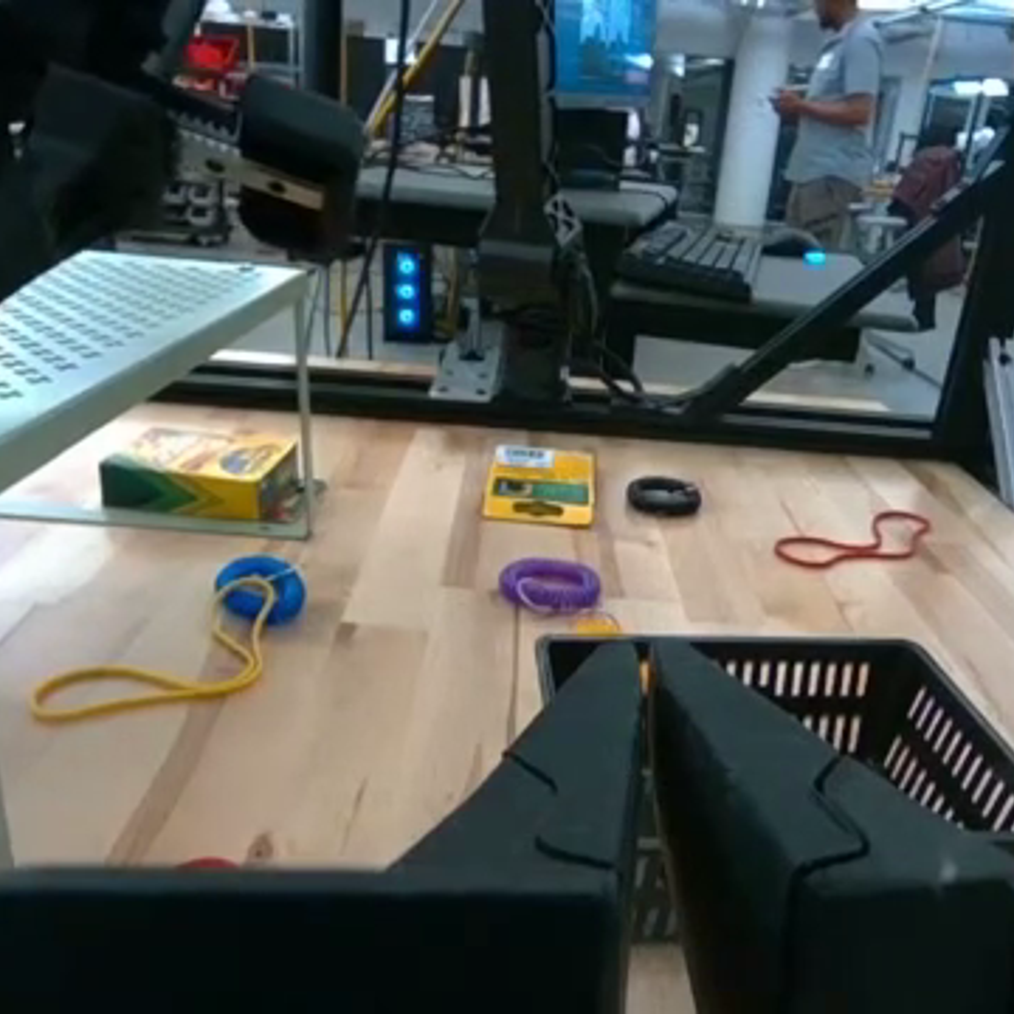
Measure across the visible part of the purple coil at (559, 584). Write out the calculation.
Actual span ≈ 5.4 cm
Endpoints: (499, 584), (598, 584)
Span in the image = 598 - 499 = 99 px
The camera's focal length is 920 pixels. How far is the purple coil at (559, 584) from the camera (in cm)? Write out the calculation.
Depth = focal length · actual span / span in the image = 920 · 5.4 / 99 = 50.2 cm
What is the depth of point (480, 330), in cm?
78.8
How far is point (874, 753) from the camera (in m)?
0.370
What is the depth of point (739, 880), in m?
0.073
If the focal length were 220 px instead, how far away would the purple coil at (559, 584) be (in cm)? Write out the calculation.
Depth = focal length · actual span / span in the image = 220 · 5.4 / 99 = 12.0 cm
